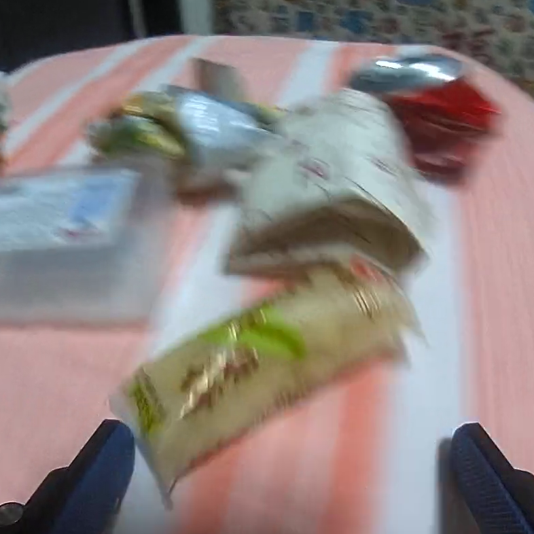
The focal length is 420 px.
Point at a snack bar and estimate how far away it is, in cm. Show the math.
Position in the image: (268, 365)
Edge pixels: (236, 312), (292, 406)
Apparent size = √((292 - 236)² + (406 - 312)²) = 109 px
Actual size ≈ 3.1 cm
Depth = focal length × actual size / apparent size = 420 × 3.1 / 109 = 11.9 cm
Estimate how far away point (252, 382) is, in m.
0.110
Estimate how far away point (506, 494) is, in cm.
7.5
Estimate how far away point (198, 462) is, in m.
0.108
